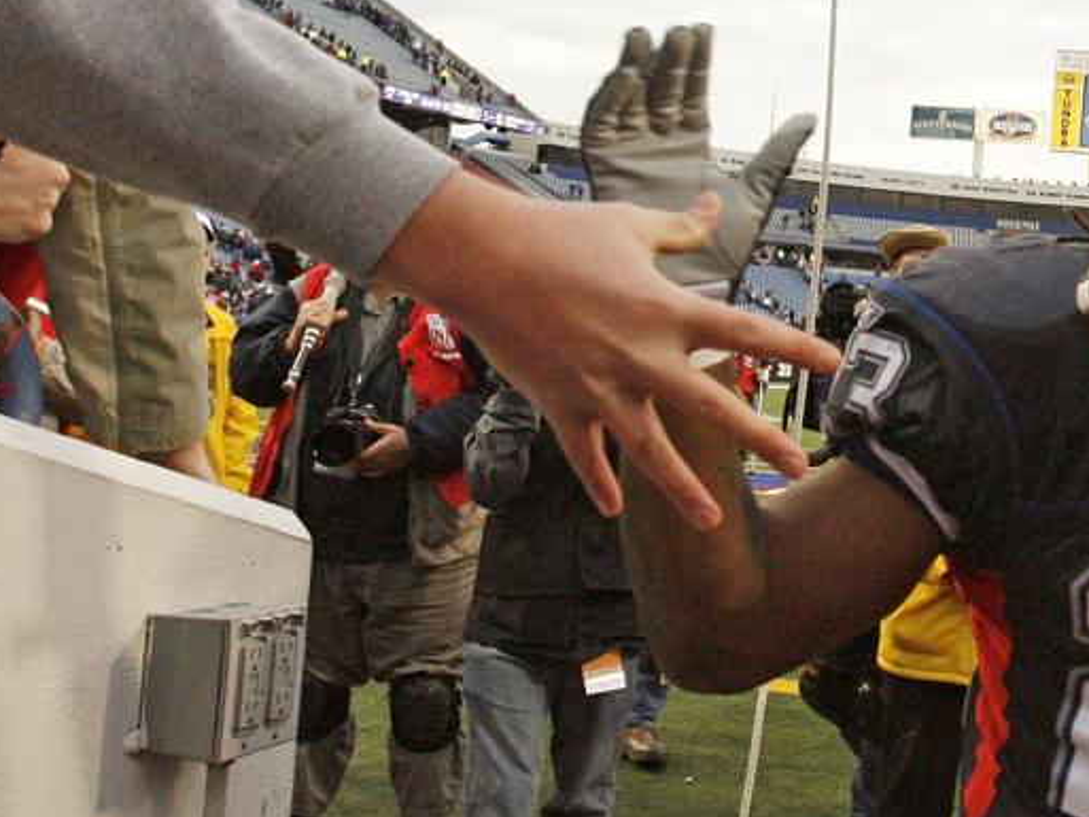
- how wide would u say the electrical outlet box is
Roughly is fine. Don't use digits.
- thirteen centimetres
